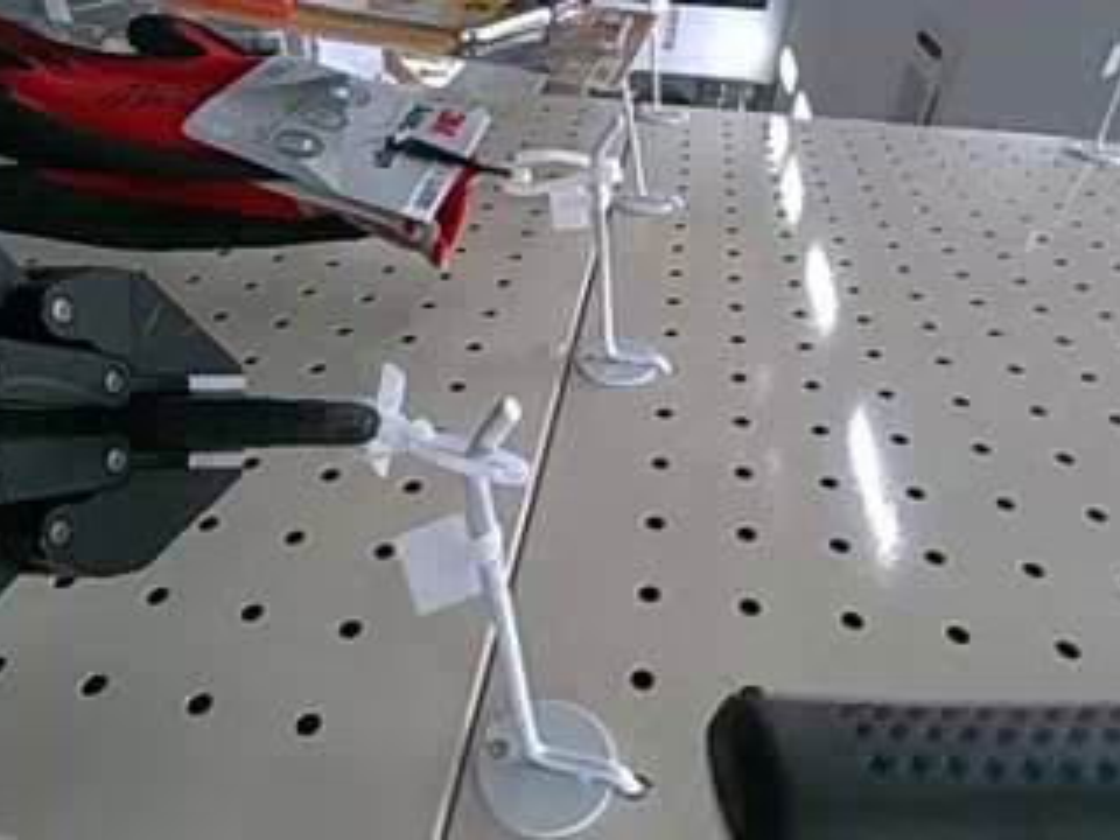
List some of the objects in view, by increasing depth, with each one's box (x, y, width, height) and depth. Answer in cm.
- white pegboard hook: [374, 364, 274, 472]; 17.6 cm
- white pegboard hook: [504, 119, 172, 266]; 27.2 cm
- white pegboard hook: [616, 80, 70, 137]; 44.8 cm

